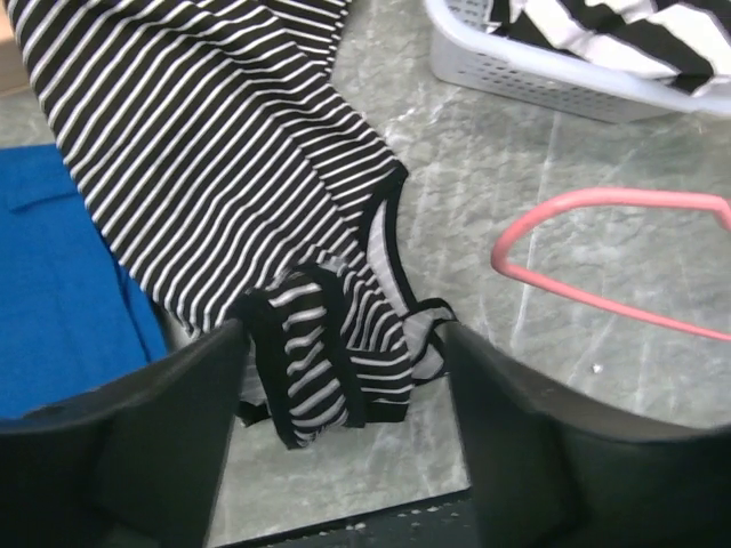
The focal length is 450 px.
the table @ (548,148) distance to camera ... 16in
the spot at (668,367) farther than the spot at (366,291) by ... 4in
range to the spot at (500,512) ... 3in
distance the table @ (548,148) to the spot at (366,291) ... 9in
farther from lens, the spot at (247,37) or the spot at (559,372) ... the spot at (559,372)
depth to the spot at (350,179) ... 14in
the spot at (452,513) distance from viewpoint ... 14in
